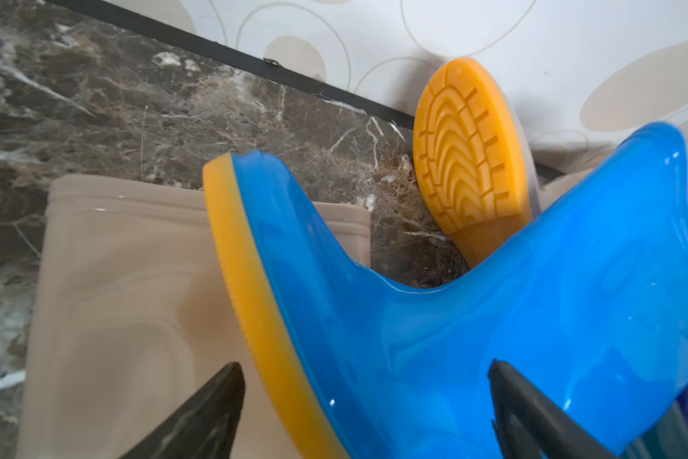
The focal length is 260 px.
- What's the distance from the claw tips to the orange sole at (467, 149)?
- ~15.9 centimetres
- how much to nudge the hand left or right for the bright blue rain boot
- 13.3 centimetres to the right
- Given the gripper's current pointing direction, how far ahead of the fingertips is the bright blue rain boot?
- ~5.3 centimetres
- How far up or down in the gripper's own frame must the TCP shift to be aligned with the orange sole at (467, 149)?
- 5.2 centimetres up
